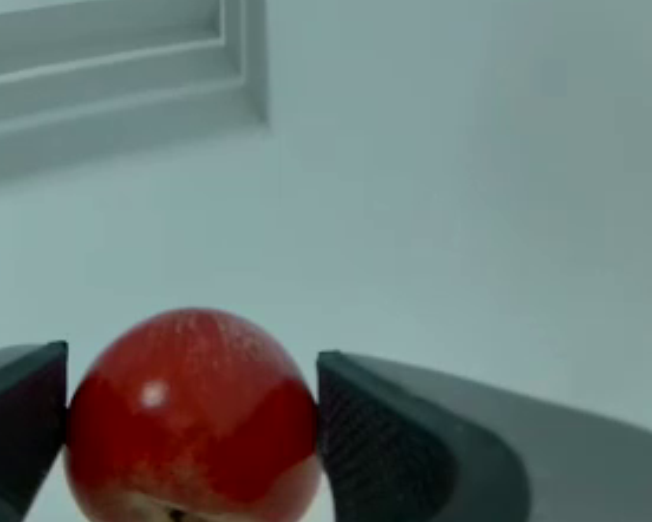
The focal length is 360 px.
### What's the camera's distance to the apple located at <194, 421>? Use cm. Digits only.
7.5

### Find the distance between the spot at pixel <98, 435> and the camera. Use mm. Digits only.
72

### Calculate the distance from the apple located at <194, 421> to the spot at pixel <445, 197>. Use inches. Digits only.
21.5

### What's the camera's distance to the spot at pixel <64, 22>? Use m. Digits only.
0.594

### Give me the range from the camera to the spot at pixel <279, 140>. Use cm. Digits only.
86.8

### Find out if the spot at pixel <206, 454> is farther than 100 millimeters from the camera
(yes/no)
No.

